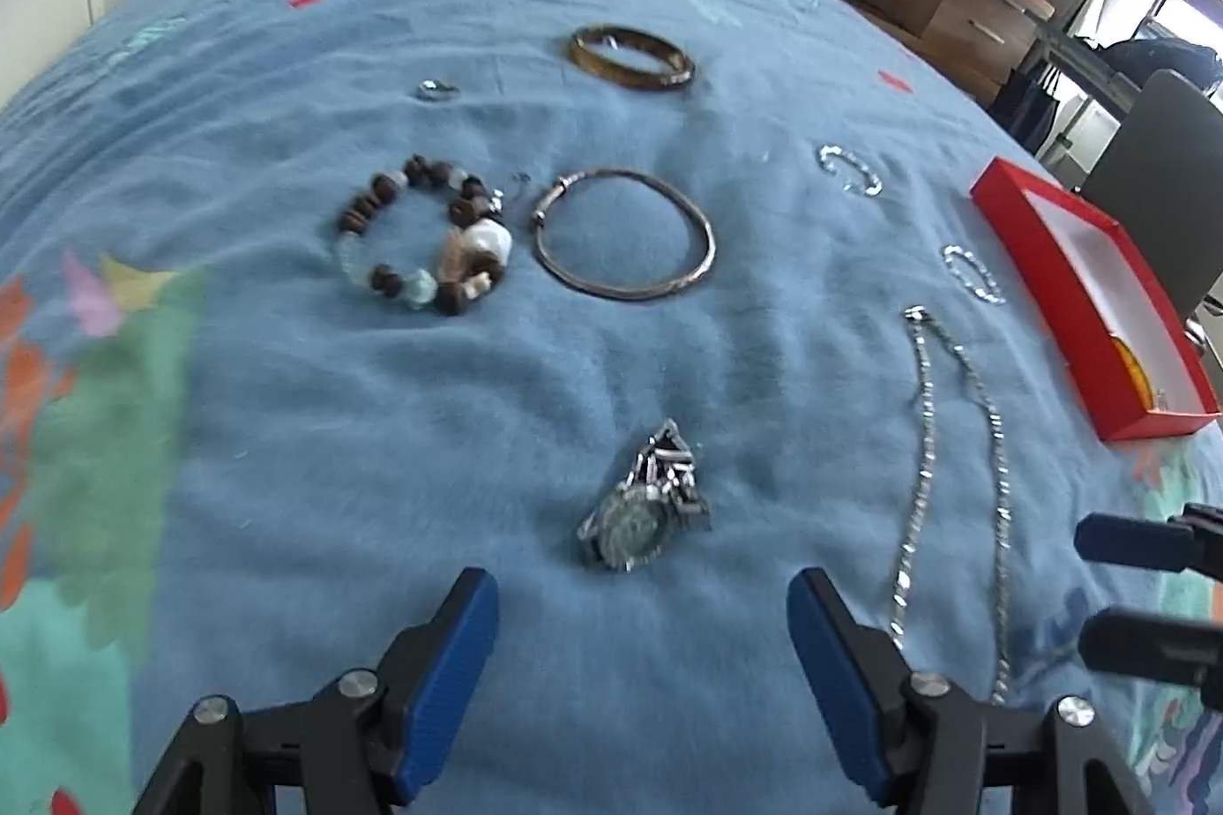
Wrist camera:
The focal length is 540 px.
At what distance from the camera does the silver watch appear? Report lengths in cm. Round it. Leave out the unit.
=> 14
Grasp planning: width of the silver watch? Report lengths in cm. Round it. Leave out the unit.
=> 2
